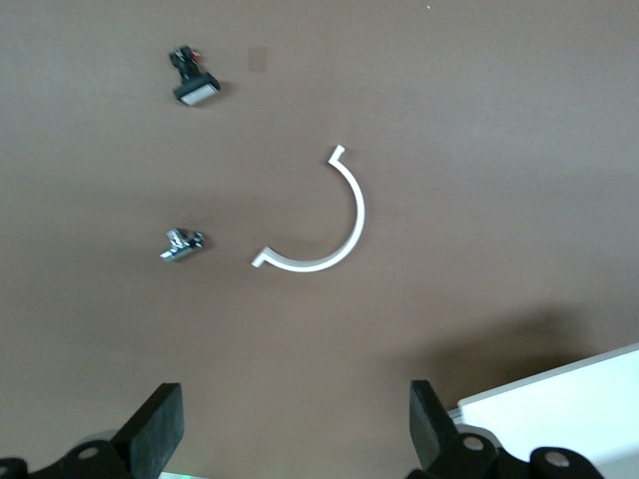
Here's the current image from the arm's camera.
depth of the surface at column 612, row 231 Around 20 in.
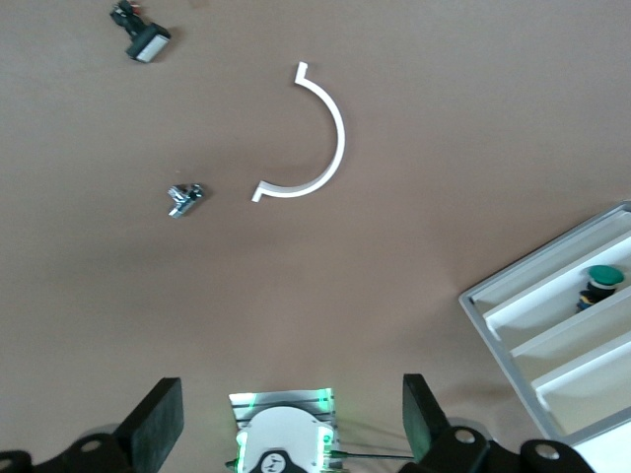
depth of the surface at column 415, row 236 Around 23 in.
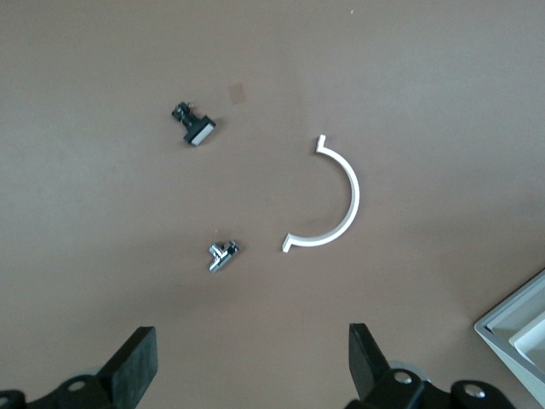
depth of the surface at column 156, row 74 Around 21 in.
